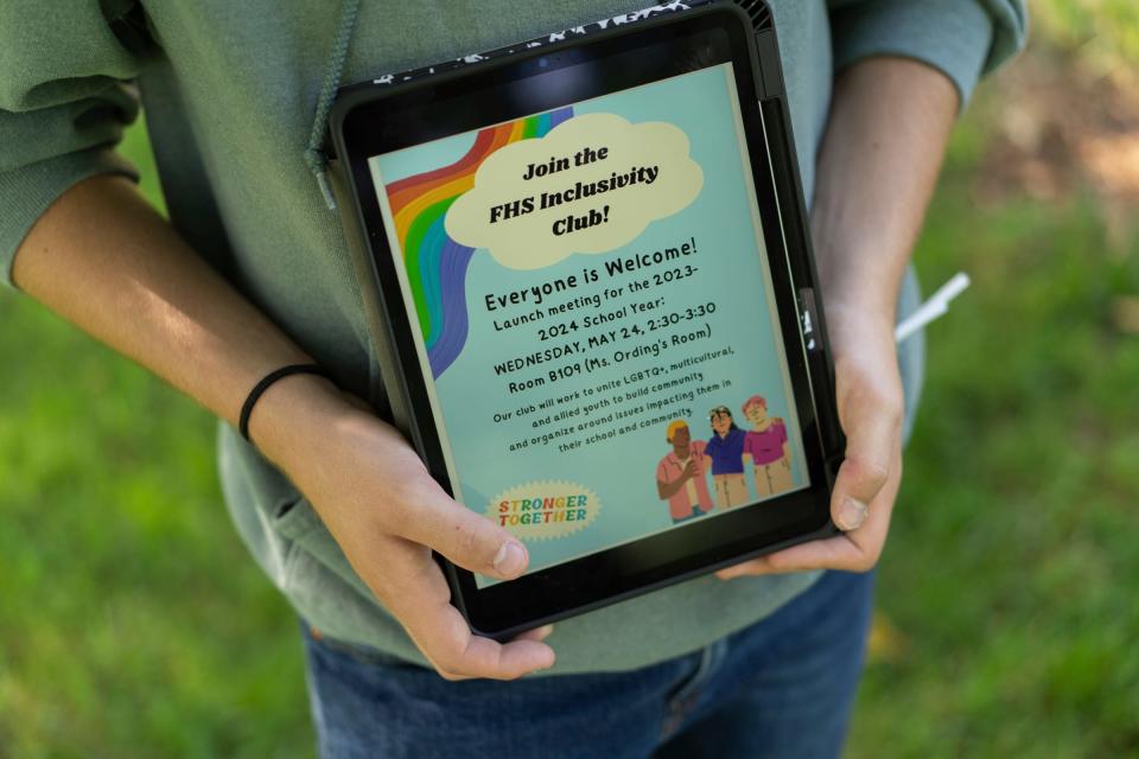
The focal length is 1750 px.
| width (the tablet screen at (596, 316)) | 16.3 centimetres. |
